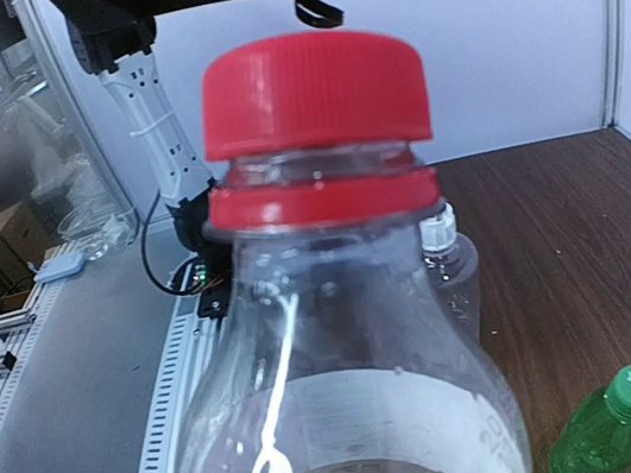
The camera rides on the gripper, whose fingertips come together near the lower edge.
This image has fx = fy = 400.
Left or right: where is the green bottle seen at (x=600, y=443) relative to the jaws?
right
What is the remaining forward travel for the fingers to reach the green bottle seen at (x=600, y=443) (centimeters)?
7.3 cm
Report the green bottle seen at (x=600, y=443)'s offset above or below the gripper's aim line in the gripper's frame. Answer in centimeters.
10.9 cm down
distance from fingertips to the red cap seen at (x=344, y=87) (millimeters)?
86 mm
